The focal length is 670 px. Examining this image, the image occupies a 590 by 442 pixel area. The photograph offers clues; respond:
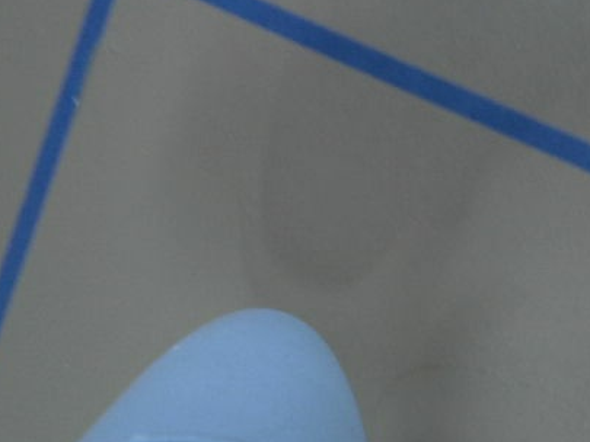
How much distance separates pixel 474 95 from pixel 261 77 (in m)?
0.090

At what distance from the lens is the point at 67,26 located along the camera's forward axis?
0.294 meters

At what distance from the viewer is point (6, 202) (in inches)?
12.37

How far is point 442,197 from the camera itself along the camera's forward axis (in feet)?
0.922

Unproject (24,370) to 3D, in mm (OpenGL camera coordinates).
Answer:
(-130, -72, -331)

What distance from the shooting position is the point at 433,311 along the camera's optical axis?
289 mm

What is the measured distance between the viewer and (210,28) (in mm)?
287

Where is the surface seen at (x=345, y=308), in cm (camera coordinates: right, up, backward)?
(2.2, -3.9, -29.7)

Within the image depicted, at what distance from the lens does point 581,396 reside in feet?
0.926

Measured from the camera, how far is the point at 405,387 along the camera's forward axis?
0.974 feet

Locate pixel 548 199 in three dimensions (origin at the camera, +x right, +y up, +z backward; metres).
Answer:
(0.104, 0.009, -0.273)

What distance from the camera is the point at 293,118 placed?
28.8 cm

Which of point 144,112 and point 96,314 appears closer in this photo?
point 144,112

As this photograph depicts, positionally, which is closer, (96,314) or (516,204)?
(516,204)

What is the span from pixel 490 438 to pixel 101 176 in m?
0.206

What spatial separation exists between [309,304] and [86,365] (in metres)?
0.112

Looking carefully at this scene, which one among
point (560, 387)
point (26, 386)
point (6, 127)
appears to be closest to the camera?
point (560, 387)

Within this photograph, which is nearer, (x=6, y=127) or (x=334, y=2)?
(x=334, y=2)

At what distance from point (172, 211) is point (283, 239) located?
2.04 inches

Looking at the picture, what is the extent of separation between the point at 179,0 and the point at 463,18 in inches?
4.75

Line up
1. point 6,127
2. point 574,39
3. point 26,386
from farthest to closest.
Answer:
1. point 26,386
2. point 6,127
3. point 574,39

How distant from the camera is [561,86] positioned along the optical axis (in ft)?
0.871

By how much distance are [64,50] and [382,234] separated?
0.161m
